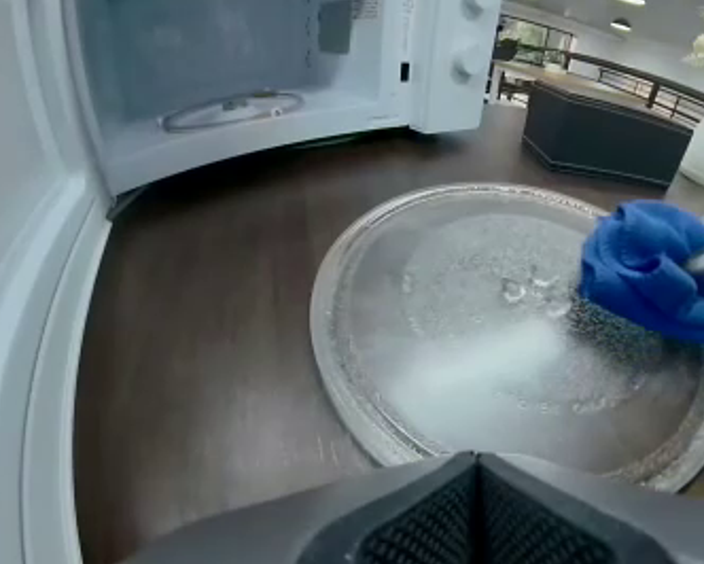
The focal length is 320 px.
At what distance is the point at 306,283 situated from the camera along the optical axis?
202 millimetres

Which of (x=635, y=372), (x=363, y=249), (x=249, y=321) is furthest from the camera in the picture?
(x=363, y=249)

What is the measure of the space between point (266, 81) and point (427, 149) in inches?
11.92

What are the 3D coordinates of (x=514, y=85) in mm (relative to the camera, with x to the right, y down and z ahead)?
(1552, -2143, 2788)

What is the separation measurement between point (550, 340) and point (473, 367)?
0.155 feet

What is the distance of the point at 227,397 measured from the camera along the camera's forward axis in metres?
0.149

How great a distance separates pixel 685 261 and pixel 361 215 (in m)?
0.231

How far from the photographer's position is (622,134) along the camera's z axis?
0.279 metres

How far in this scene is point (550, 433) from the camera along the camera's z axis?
10.6 cm

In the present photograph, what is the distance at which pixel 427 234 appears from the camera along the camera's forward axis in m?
0.218

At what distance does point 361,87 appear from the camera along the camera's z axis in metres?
0.382

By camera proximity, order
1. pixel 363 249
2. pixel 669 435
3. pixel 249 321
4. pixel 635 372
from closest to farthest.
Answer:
pixel 669 435 < pixel 635 372 < pixel 249 321 < pixel 363 249

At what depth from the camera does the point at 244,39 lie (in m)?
0.444

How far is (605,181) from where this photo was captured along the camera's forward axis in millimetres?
310

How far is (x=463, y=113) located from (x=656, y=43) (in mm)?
5038

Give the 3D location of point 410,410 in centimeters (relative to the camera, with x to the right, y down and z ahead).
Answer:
(2.2, 5.4, 12.7)

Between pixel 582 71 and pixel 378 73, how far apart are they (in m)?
3.950

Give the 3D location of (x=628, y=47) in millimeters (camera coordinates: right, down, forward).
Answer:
(3425, -3421, 2708)

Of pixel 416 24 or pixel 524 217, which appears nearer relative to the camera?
pixel 524 217

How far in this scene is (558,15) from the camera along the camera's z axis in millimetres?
3356

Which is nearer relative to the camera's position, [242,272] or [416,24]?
[242,272]

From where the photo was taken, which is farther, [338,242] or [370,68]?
[370,68]

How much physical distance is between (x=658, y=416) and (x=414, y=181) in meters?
0.277
